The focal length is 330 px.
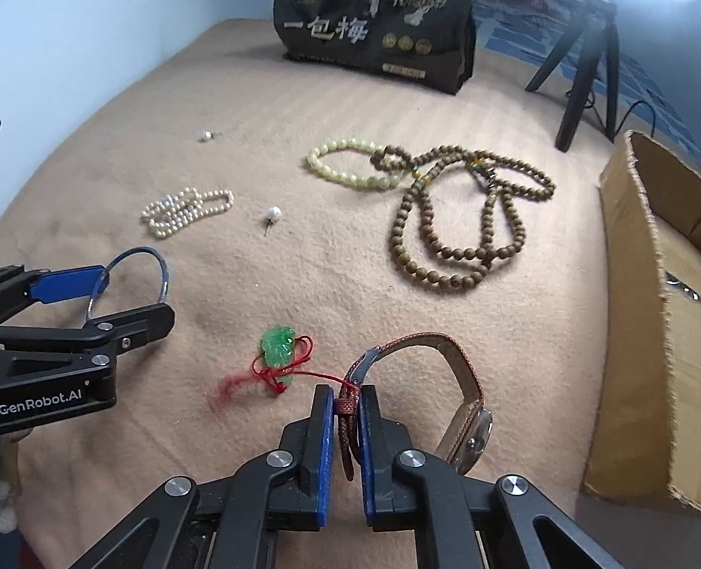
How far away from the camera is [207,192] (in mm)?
217

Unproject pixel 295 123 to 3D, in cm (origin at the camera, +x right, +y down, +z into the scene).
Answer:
(-4.6, -13.8, 25.7)

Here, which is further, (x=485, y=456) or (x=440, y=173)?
(x=440, y=173)

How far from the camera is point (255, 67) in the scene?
339 mm

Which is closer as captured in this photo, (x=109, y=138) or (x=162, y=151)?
(x=162, y=151)

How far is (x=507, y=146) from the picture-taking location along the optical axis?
240mm

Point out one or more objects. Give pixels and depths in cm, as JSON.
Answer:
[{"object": "wristwatch", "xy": [465, 381], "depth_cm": 11.6}]

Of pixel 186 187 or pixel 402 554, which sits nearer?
pixel 402 554

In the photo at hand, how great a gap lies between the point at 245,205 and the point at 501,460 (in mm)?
209

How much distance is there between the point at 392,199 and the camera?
205 mm

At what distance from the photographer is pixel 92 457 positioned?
0.412 ft

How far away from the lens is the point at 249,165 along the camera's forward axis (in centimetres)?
23.0

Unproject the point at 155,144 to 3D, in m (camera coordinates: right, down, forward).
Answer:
(-0.188, -0.141, 0.262)

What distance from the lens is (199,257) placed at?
0.614 feet

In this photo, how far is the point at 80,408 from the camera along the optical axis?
80 mm

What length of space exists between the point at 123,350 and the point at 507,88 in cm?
42.9

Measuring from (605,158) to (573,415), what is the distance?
277 mm

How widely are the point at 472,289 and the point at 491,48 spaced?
0.51 m
